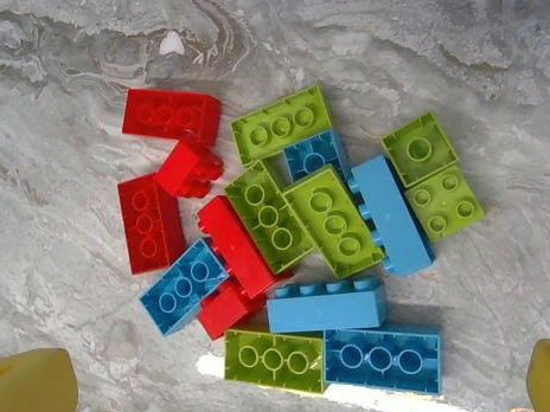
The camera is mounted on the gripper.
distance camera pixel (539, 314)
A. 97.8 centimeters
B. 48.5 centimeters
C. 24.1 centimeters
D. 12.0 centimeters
C
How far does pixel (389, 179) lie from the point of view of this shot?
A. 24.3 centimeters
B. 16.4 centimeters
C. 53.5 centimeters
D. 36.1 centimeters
A
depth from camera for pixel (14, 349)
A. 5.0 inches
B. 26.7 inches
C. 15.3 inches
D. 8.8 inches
C
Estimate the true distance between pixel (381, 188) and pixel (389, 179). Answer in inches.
0.3 inches.
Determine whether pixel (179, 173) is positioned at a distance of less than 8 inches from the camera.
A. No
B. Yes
A
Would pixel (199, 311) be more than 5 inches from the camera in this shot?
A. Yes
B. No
A
